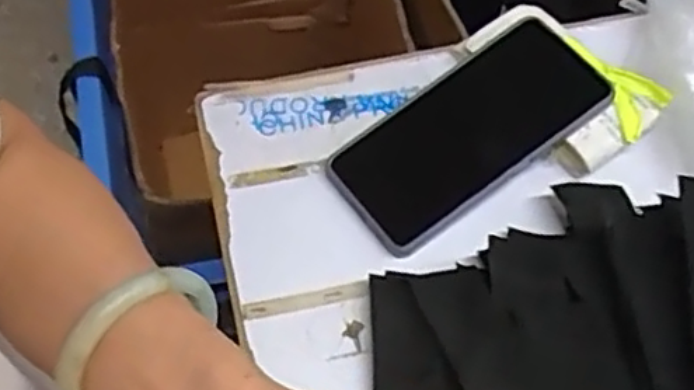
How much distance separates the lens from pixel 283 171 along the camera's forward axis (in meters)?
0.517

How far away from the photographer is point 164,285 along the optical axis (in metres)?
0.313

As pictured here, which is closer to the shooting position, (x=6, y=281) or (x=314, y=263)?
(x=6, y=281)

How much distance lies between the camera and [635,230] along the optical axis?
445mm

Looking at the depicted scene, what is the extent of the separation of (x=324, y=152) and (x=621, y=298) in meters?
0.196

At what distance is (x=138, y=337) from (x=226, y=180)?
0.230 metres

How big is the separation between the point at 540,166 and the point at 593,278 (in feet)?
0.346

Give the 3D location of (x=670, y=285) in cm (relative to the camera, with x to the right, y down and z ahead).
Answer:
(15.3, 4.3, 40.8)

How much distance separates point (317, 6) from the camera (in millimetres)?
1187

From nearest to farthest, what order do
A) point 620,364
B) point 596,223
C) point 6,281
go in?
point 6,281
point 620,364
point 596,223

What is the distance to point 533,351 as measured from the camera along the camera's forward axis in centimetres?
42.3

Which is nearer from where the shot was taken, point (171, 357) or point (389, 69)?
point (171, 357)

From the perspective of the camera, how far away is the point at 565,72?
1.719 ft

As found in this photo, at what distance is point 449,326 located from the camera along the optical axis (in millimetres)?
444

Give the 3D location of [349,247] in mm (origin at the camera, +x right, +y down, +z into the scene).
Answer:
(2, 32, 511)

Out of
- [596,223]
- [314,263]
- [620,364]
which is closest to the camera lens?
[620,364]

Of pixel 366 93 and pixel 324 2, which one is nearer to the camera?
pixel 366 93

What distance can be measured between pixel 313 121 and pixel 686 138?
224mm

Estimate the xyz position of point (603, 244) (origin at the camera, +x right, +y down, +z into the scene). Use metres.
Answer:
(0.132, 0.026, 0.445)

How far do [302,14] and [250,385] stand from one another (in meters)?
0.984

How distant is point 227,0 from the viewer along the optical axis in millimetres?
1182

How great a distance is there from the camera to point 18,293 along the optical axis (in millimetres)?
324

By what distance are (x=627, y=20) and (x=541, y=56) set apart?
0.082 m
